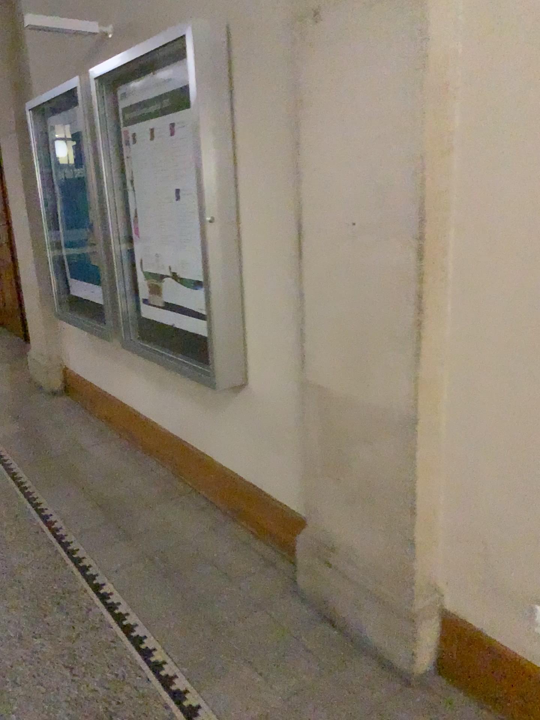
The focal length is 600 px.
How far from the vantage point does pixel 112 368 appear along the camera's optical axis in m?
4.14

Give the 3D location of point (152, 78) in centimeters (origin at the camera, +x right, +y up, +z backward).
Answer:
(-55, 128, -279)

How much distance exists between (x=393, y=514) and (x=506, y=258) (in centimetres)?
88

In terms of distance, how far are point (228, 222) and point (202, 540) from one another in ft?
4.76

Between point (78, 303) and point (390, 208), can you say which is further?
point (78, 303)

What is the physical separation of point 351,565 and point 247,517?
2.80 feet

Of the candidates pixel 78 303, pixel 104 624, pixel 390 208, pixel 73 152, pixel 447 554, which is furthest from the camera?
pixel 78 303

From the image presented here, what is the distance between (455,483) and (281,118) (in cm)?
141

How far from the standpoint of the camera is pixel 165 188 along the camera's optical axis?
9.42 ft

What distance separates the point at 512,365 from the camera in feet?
5.24

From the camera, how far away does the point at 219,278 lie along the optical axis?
8.25ft

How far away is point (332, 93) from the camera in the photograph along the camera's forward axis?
1.78 m

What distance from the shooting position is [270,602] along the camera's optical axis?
2.33 meters

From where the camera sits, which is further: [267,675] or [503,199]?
[267,675]

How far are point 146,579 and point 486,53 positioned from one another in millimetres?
2231

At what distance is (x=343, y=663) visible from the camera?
2.03 meters

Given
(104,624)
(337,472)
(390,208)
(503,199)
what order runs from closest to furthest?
(503,199)
(390,208)
(337,472)
(104,624)

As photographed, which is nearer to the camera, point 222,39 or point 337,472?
point 337,472

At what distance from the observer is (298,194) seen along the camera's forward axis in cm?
217

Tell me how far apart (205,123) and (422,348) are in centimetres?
128

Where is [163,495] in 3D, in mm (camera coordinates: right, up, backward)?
(-572, -773, -3227)

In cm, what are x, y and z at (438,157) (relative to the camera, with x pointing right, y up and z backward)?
(44, 51, -155)

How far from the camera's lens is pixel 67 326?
4676 millimetres
